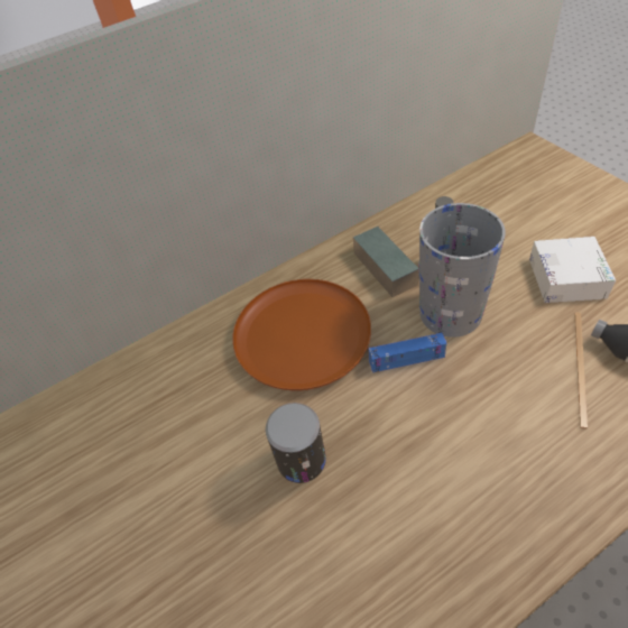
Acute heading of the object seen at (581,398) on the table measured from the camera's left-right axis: 75°
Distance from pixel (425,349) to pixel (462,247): 0.187 m
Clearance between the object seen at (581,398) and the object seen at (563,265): 0.029 m
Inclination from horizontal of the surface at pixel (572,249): 0°
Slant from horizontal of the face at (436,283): 88°
